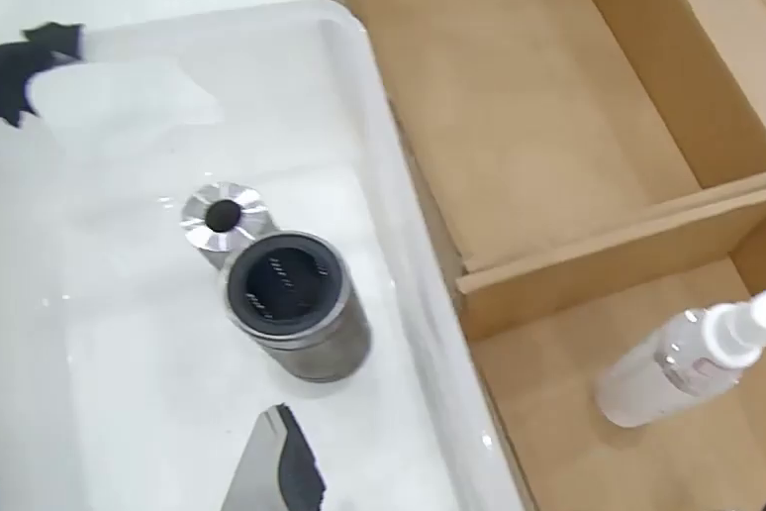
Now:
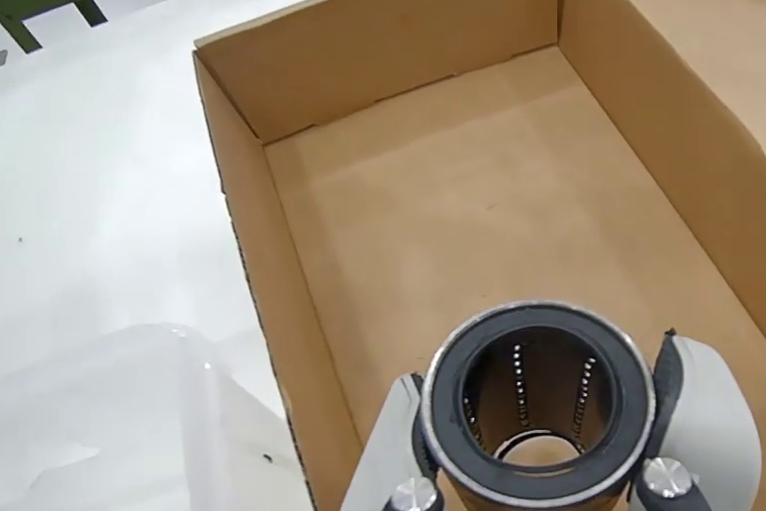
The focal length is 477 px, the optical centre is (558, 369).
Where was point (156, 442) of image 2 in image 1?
[262, 127]
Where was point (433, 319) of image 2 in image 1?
[455, 101]
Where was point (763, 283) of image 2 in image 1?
[684, 112]
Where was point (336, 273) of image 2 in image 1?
[378, 57]
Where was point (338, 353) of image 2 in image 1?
hidden
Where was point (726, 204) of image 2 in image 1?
[667, 55]
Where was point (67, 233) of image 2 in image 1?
out of view
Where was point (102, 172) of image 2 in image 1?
out of view
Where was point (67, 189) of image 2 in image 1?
out of view
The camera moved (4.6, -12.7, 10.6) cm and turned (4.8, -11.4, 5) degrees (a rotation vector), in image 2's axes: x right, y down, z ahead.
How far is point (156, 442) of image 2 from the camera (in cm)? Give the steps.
Match in image 1: (262, 127)
Lens distortion: too large to triangulate
Depth by eye ≈ 18.7 cm
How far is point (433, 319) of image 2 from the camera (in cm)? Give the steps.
Match in image 1: (455, 101)
Lens distortion: small
With the camera's turn undone = (455, 101) rotated by (-4.8, 11.4, -5) degrees = (534, 163)
Disparity in y = 163 − 319 = -156 px
Pixels from centre = 163 − 369 = -206 px
Depth = (focal length × move down − pixels from centre × move ahead) ÷ disparity = (477 × (-12.7) − (-206) × 10.6) ÷ (-156) = (-6057.9 − (-2183.6)) ÷ (-156) = -3874.3 ÷ (-156) = 24.8 cm
